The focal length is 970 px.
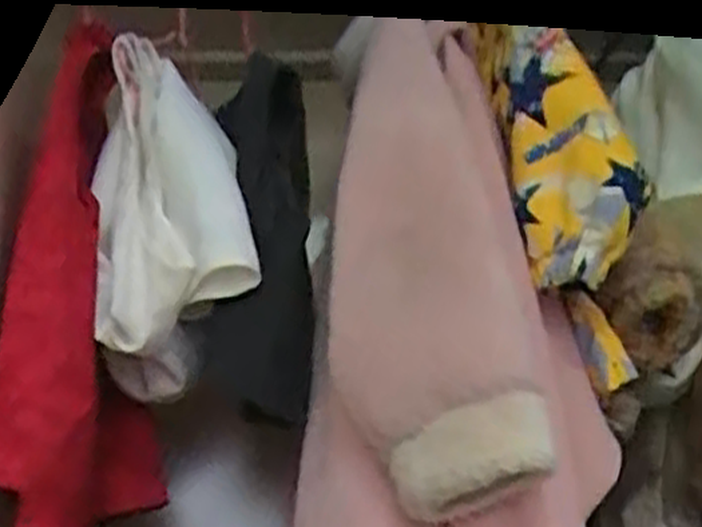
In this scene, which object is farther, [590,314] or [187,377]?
[187,377]

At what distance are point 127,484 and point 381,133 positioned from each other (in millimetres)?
412

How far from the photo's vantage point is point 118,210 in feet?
2.813

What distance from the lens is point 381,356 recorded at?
2.186ft

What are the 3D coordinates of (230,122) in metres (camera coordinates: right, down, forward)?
(-0.121, -0.142, 0.979)

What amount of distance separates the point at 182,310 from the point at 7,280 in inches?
5.89

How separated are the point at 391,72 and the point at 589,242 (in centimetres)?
23.1

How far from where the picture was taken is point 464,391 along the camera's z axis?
61.8cm

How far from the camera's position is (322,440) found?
31.40 inches

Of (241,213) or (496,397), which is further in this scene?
(241,213)

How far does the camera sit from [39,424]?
2.545ft

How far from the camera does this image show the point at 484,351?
613 millimetres

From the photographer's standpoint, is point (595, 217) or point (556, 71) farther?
point (556, 71)

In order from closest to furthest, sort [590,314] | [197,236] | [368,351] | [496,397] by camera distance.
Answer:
[496,397]
[368,351]
[590,314]
[197,236]

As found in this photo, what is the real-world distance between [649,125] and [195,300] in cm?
47.3

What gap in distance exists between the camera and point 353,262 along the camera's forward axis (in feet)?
2.343

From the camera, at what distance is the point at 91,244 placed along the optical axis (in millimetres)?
848

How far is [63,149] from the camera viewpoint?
870 millimetres

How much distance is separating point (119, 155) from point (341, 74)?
0.214 m

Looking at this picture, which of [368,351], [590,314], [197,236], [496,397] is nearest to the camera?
[496,397]

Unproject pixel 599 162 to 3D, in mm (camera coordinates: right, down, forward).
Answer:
(182, -74, 715)

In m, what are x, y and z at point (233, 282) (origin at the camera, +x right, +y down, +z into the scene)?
(-0.099, 0.016, 0.817)

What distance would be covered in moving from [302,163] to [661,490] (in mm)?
492
